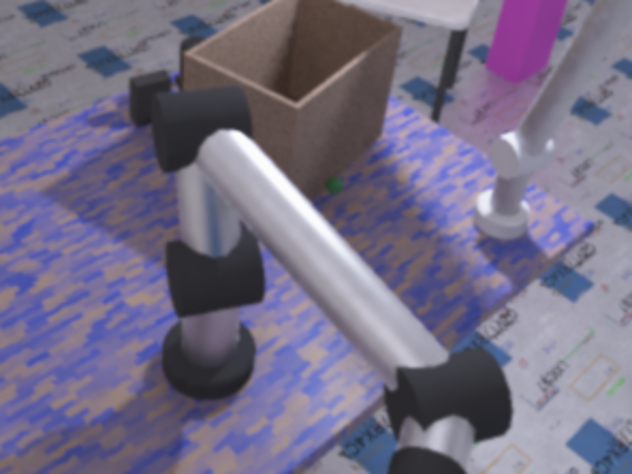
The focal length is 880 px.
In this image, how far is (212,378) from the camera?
107.8 cm

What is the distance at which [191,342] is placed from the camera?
3.505 feet

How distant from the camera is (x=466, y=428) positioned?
0.848m

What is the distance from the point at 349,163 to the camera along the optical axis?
145.1 cm

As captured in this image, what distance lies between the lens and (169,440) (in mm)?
1052

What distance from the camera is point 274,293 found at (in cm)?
123.5

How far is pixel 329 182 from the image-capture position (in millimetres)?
1384

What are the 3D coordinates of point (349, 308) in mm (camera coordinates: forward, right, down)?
(890, 33, 70)

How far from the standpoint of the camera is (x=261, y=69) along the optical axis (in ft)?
4.766

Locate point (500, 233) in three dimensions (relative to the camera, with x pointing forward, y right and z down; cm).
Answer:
(135.8, 28.2, -0.6)

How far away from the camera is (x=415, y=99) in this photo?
9.486 feet

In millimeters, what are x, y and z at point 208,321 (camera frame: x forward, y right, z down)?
(1030, -124, 96)

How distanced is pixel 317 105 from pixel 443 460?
0.575 m
